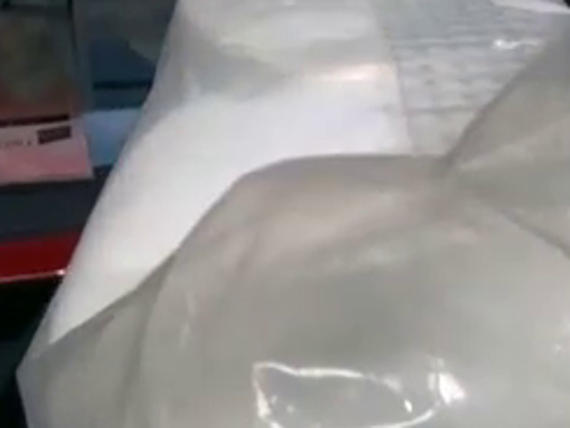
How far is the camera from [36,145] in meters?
0.651

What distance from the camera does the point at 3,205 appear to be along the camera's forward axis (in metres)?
0.655

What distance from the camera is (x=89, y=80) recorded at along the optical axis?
67.9 centimetres

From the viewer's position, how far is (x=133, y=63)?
687 millimetres

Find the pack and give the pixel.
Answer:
(422, 352)

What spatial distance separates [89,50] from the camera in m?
0.697

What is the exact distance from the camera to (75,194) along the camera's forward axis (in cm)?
66.3

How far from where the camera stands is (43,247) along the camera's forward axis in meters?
0.649

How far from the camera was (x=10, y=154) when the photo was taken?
2.125 feet
